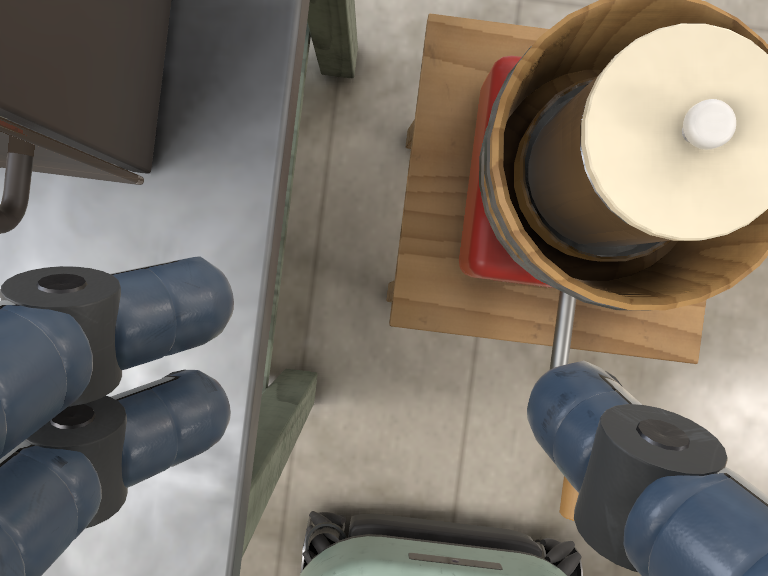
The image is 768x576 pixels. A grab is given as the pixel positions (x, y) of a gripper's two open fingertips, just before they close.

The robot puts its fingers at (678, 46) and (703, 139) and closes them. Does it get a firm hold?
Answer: No

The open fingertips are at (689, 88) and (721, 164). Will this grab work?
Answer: Yes

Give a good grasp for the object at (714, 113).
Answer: [[680, 92], [713, 168]]

